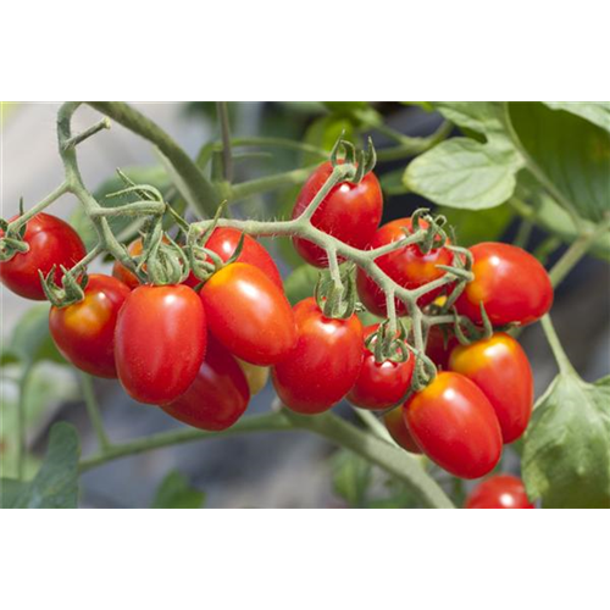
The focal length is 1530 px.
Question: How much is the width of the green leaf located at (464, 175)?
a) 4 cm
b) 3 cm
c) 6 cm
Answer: b) 3 cm

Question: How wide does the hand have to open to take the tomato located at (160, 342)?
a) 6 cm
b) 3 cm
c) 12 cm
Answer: b) 3 cm

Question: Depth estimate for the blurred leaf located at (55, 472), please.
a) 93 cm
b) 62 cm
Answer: b) 62 cm

